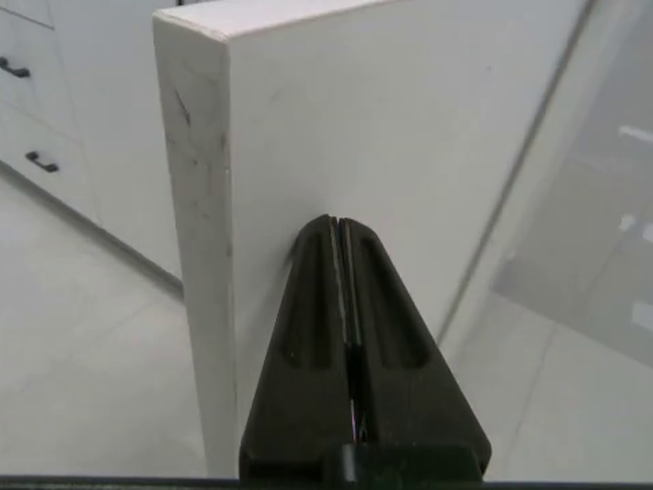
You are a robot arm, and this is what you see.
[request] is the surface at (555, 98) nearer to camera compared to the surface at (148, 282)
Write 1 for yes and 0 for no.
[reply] 1
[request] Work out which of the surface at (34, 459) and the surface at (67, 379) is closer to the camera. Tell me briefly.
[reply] Closer: the surface at (34, 459)
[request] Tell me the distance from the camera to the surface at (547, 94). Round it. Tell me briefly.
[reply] Its depth is about 37 cm.
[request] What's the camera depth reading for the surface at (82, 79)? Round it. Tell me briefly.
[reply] It's roughly 74 cm from the lens.
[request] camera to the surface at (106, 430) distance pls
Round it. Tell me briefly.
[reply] Its depth is about 76 cm.
